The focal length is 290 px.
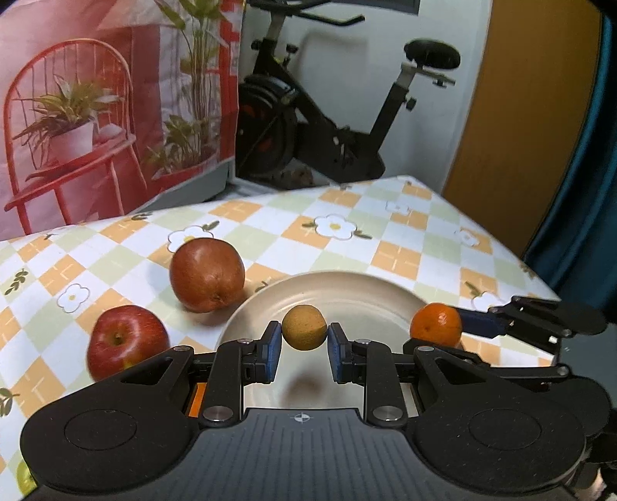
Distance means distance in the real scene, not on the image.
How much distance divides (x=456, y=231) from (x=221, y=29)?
1.030 metres

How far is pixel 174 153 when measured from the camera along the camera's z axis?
901 mm

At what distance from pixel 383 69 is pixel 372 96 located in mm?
145

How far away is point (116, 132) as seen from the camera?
648 millimetres

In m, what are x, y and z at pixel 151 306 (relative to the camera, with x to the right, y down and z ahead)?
(-0.142, 0.043, 0.243)

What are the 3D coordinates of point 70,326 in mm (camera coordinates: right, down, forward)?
(-224, 64, 208)

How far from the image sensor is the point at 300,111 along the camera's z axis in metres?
1.110

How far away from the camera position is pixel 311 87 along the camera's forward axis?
4.093 feet

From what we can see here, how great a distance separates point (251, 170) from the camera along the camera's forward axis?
4.376ft

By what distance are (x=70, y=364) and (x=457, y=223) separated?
52.5cm

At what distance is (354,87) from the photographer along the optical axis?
1.150 m

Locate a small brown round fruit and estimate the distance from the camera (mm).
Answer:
(304,327), 149 mm

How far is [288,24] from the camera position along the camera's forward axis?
3.524 ft

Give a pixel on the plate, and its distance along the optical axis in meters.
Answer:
(370, 292), 0.259 meters

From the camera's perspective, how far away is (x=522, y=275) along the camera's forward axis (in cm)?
32.7

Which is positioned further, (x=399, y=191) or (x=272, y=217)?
(x=399, y=191)

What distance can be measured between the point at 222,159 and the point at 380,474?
4.132ft

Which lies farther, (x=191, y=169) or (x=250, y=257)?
(x=191, y=169)

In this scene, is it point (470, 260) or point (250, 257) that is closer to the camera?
point (250, 257)
